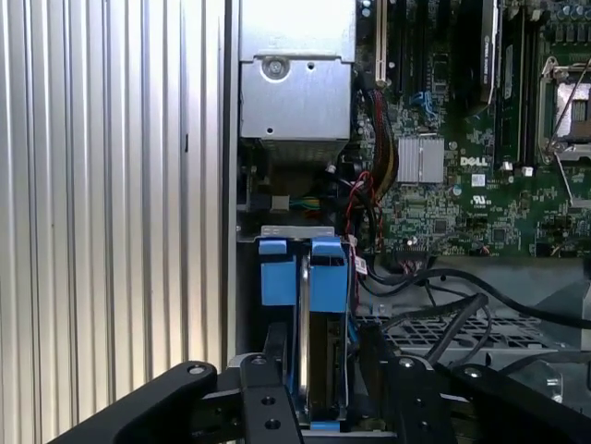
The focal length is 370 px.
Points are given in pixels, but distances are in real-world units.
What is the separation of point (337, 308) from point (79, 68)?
35.5cm

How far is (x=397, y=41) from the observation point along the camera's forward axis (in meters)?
0.347

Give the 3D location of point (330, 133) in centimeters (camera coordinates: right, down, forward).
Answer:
(2.0, -5.3, 21.0)

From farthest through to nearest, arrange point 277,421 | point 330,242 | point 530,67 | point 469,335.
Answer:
point 530,67, point 469,335, point 330,242, point 277,421

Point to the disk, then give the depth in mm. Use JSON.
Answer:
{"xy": [318, 304], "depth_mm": 210}

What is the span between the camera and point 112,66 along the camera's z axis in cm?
36.7

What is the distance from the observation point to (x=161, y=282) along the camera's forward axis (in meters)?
0.375

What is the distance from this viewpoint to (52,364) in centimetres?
37.4

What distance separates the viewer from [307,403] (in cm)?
21.5

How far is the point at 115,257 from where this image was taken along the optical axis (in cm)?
37.2

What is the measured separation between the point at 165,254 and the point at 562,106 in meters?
0.419

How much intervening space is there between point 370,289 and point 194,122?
24.6 cm

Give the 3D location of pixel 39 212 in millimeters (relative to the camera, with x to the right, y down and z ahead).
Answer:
(-260, -15, 369)

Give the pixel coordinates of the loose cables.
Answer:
[434, 304]

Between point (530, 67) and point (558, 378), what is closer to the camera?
point (558, 378)

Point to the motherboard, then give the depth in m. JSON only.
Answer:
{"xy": [444, 194], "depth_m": 0.357}

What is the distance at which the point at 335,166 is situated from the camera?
344 millimetres

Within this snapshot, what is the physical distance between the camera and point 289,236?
222mm

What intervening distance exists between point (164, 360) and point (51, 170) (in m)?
0.225

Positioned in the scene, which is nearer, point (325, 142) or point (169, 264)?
point (325, 142)
